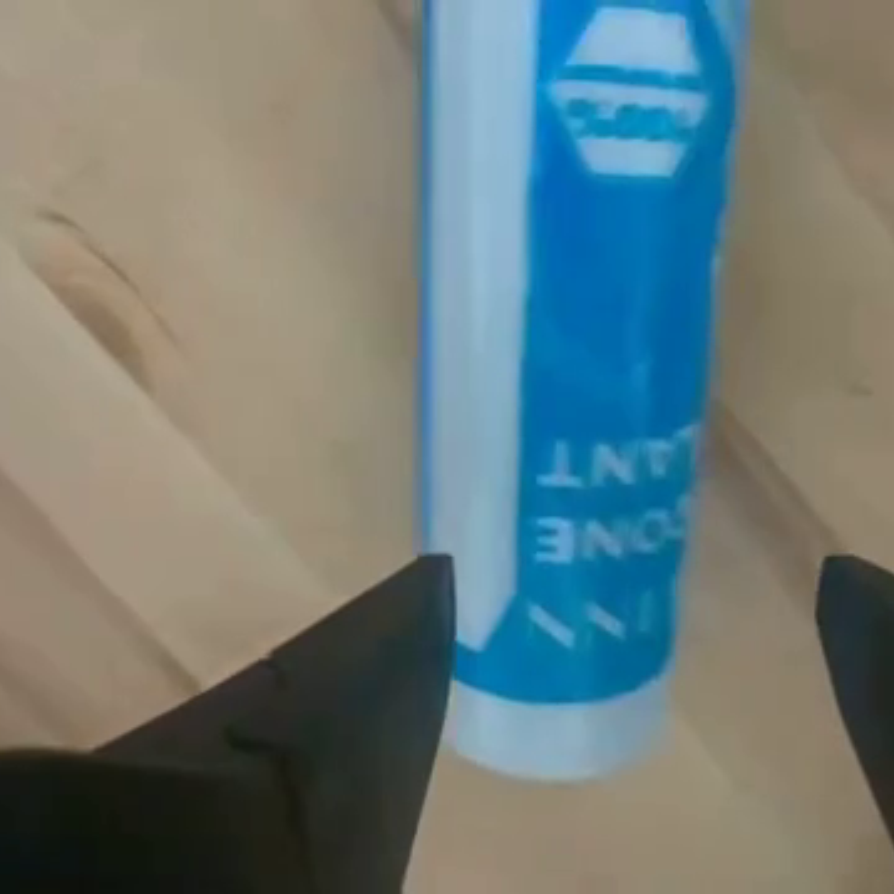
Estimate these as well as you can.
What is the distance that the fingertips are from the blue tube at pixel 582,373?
~3.2 centimetres
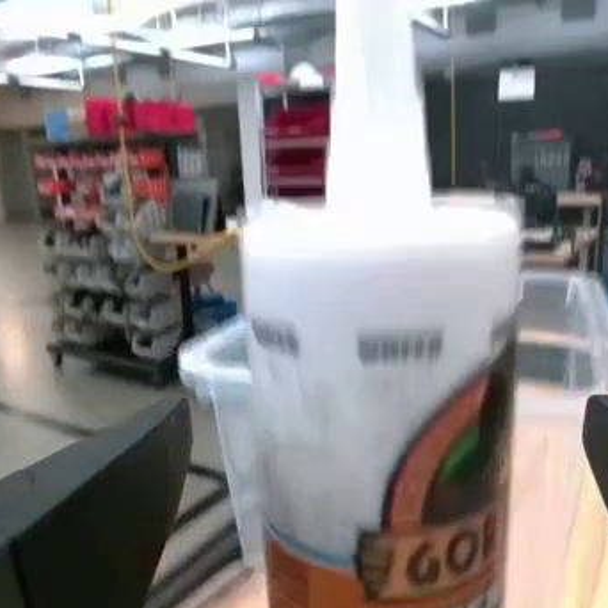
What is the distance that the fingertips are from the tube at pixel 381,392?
~2.7 centimetres
